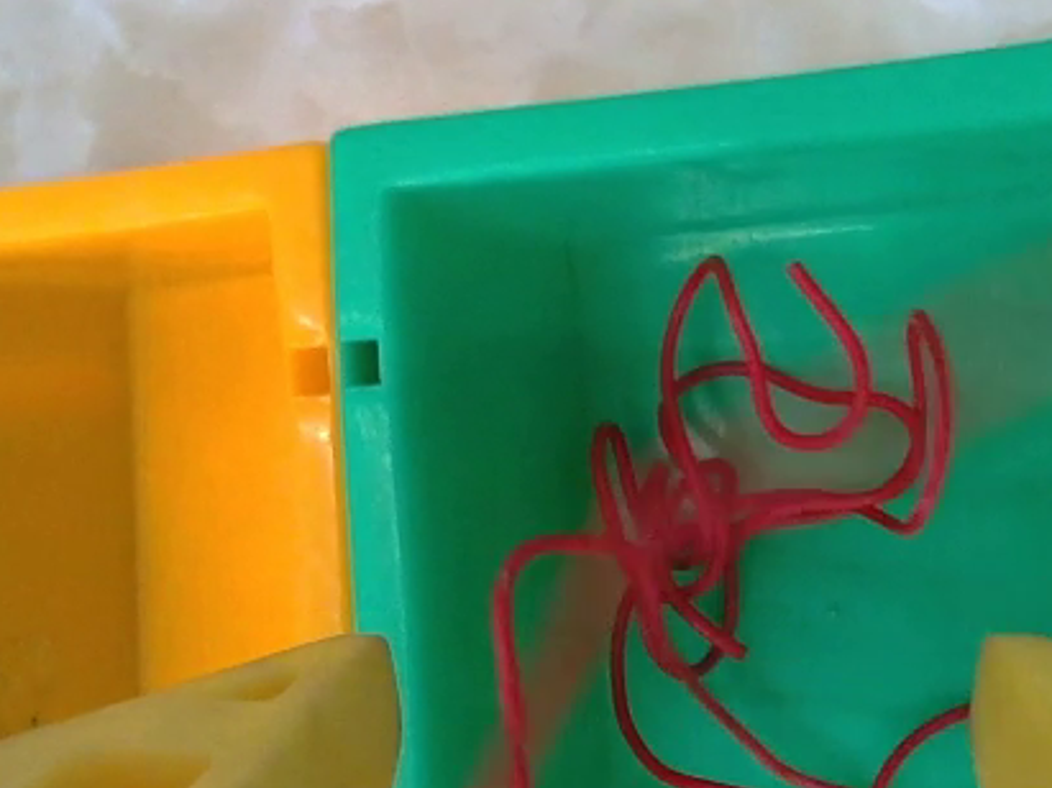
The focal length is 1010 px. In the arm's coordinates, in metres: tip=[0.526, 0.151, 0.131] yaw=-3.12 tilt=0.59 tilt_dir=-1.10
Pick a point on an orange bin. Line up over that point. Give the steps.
Orange bin: at (101, 505)
Going straight down, the gripper lands at: (838, 518)
Offset right in the picture ≈ -0.172 m
Offset up in the picture ≈ -0.001 m
Picture right, in the arm's axes = (cos(yaw), sin(yaw)) = (cos(-3.12), sin(-3.12)) = (-1.000, -0.022)
Picture up, in the arm's axes = (-sin(yaw), cos(yaw)) = (0.022, -1.000)
Move = offset right * picture right + offset up * picture up = -0.172 * (-1.000, -0.022) + (-0.001) * (0.022, -1.000) = (0.172, 0.005) m
Target = tip + move = (0.526, 0.151) + (0.172, 0.005) = (0.698, 0.156) m
Distance to move = sqrt(0.172^2 + 0.005^2) = 0.172 m
Lined up before the move (within 0.02 m)? 0.172 >= 0.02, so no
